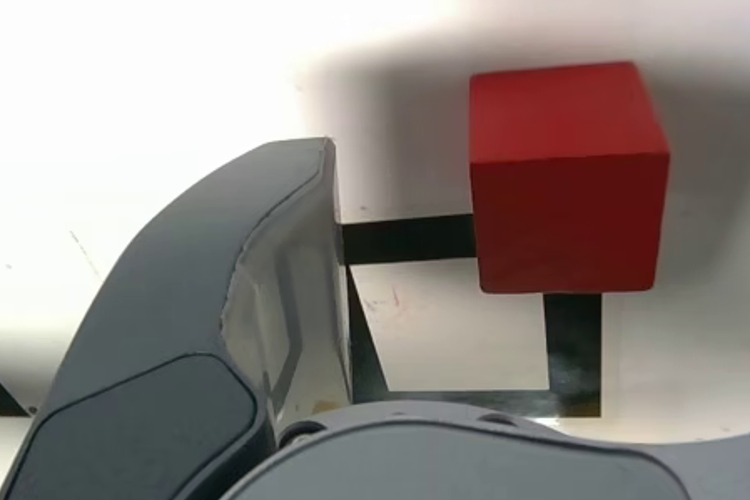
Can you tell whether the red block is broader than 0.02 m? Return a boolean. True
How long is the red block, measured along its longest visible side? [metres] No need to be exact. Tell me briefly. My estimate is 0.05 m.
